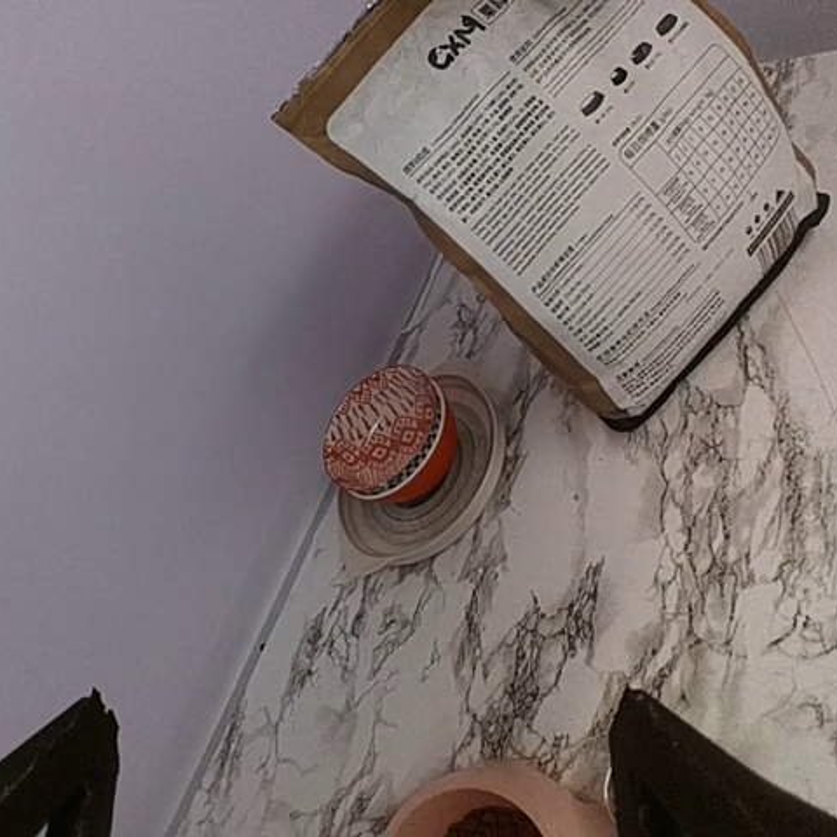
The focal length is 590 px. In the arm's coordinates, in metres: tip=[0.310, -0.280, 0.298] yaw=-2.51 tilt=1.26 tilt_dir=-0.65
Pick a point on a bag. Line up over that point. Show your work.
Bag: at (592, 152)
Spot straight below the gripper: (709, 771)
Error right in the picture ≈ 0.093 m, after correcting for the viewing angle (in raw pixels, the point is left of the landing spot)
Error up in the picture ≈ 0.319 m
Picture right, in the arm's axes = (cos(yaw), sin(yaw)) = (cos(-2.51), sin(-2.51)) = (-0.807, -0.590)
Picture up, in the arm's axes = (-sin(yaw), cos(yaw)) = (0.590, -0.807)
Move = error right × picture right + error up × picture up = 0.093 × (-0.807, -0.590) + 0.319 × (0.590, -0.807) = (0.113, -0.312) m
Goal = tip + move = (0.310, -0.280) + (0.113, -0.312) = (0.423, -0.592) m
Distance to move = √(0.113² + (-0.312)²) = 0.332 m
Already lined up (within 0.02 m)? 0.332 ≥ 0.02, so no
